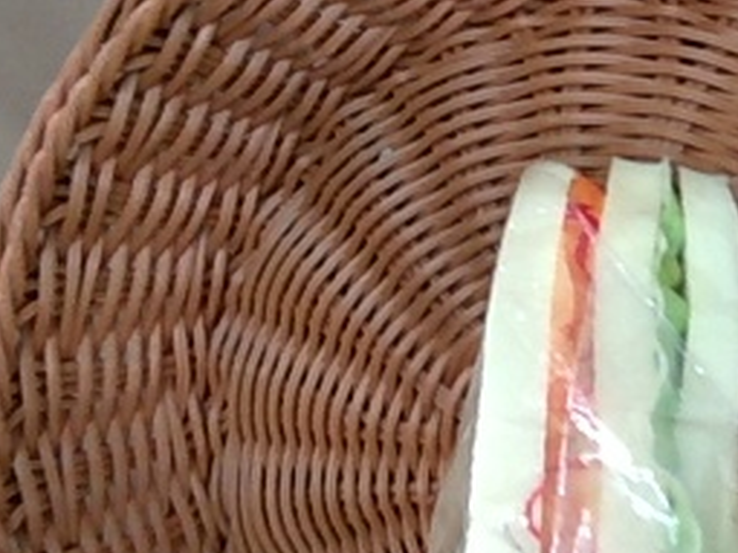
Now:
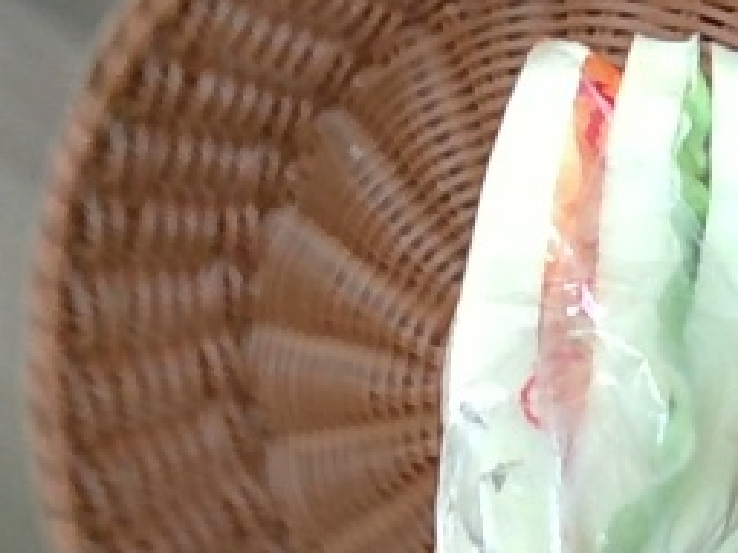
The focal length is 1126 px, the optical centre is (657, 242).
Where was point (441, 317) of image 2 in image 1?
[451, 350]
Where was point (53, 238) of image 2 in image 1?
[28, 192]
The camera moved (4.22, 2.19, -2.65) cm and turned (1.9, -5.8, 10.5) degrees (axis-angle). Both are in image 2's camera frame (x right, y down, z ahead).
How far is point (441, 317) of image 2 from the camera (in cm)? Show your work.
In image 1: (451, 350)
Lens distortion: small
Corrected for the turn = (451, 350) rotated by (-1.9, 5.8, -10.5) degrees = (592, 411)
Shift in x = 592 - 441 = 151 px
Pixels from centre = 592 - 657 = -65 px
Depth = (focal length × move right - pixels from centre × move ahead) / shift = (1126 × 4.22 - (-65) × (-2.65)) / 151 = (4751.72 - 172.25) / 151 = 4579.47 / 151 = 30.3 cm
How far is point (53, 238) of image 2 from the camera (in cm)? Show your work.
In image 1: (28, 192)
Lens distortion: small
Corrected for the turn = (28, 192) rotated by (-1.9, 5.8, -10.5) degrees = (174, 330)
Shift in x = 174 - 53 = 121 px
Pixels from centre = 174 - 657 = -483 px
Depth = (focal length × move right - pixels from centre × move ahead) / shift = (1126 × 4.22 - (-483) × (-2.65)) / 121 = (4751.72 - 1279.95) / 121 = 3471.77 / 121 = 28.7 cm
